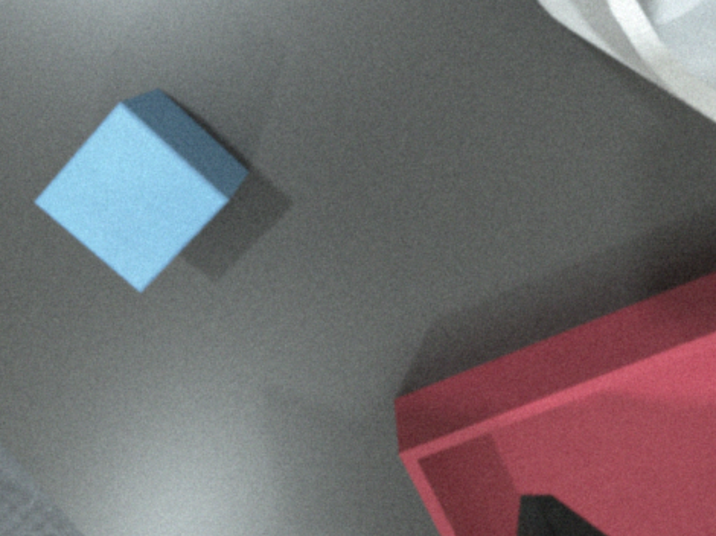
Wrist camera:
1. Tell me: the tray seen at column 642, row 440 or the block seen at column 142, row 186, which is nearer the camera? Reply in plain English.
Checking the tray seen at column 642, row 440 against the block seen at column 142, row 186, the one with less depth is the block.
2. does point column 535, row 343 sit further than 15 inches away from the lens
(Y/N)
N
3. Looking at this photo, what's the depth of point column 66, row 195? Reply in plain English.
Relative to the camera, point column 66, row 195 sits at a depth of 6.3 inches.
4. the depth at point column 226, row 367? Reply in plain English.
From the viewpoint of this photo, point column 226, row 367 is 8.3 inches away.
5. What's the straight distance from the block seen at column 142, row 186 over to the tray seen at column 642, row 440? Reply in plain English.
The tray seen at column 642, row 440 lies at a distance from the block seen at column 142, row 186 of about 6.4 inches.
